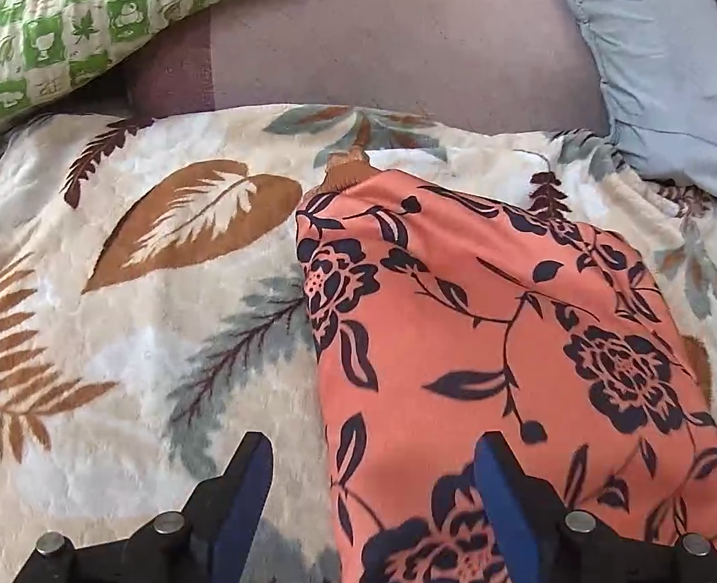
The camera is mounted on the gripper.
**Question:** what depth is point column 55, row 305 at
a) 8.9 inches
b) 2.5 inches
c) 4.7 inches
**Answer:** a) 8.9 inches

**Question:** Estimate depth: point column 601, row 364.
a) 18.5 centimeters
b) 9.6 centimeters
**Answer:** a) 18.5 centimeters

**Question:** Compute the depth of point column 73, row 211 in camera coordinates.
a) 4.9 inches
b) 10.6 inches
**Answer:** b) 10.6 inches

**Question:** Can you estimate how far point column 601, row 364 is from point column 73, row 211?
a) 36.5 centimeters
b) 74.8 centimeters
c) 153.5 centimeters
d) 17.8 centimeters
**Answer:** a) 36.5 centimeters

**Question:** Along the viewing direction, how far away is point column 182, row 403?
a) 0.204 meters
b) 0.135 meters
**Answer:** a) 0.204 meters

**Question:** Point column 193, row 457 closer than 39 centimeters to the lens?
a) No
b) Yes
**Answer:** b) Yes

